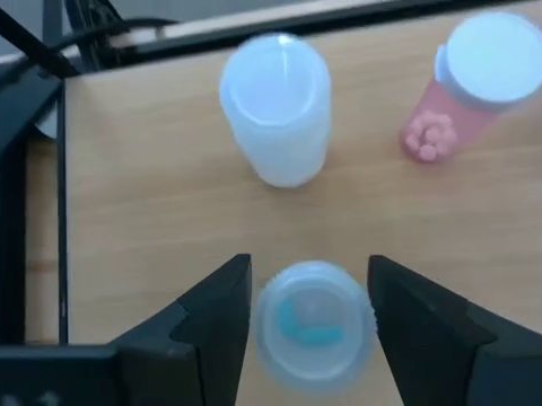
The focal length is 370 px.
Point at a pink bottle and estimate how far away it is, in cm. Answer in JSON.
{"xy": [472, 85], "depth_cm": 9.5}
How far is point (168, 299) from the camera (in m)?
0.157
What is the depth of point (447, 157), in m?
0.150
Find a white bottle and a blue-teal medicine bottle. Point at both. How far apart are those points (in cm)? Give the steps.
White bottle: pixel (277, 107), depth ≈ 10.1 cm
Blue-teal medicine bottle: pixel (311, 325), depth ≈ 9.2 cm
Offset in the image plane ≈ 5.8 cm
Depth offset = 10.1 − 9.2 = 0.9 cm
Distance = √(offset in the image plane² + depth offset²) = √(5.8² + 0.9²) = 5.9 cm
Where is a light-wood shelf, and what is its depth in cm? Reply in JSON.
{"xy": [139, 203], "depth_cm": 16.5}
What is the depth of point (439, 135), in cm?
12.8
